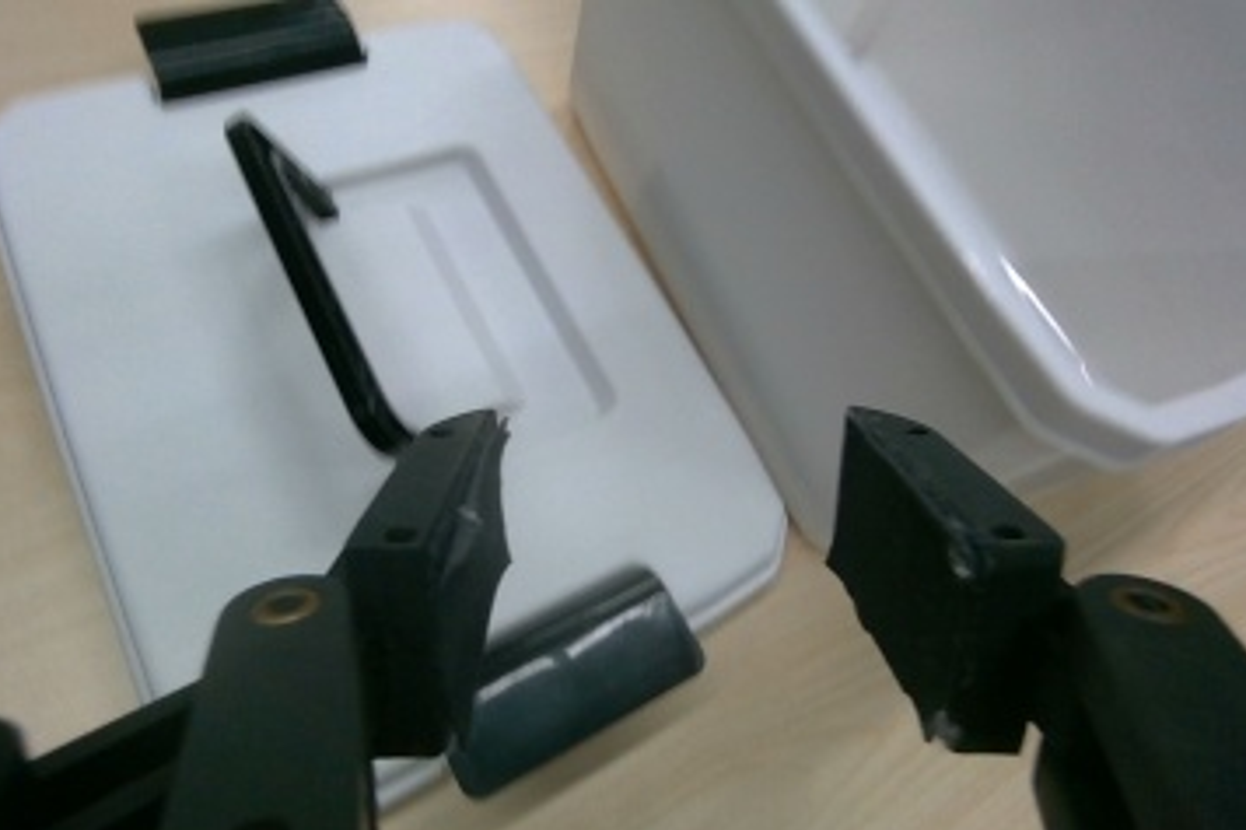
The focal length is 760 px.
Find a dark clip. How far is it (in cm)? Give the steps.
Position in the image: (572, 677)
Edges: (526, 625), (590, 733)
Size in the image = sqrt((590 - 526)**2 + (733 - 625)**2) = 126 px
Real size ~ 3.1 cm
Distance from the camera = focal length * real size / size in the image = 760 * 3.1 / 126 = 18.7 cm
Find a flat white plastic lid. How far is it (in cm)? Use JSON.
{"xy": [120, 295], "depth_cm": 23.5}
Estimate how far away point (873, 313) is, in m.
0.186
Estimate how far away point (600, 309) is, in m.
0.259
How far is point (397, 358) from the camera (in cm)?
24.4
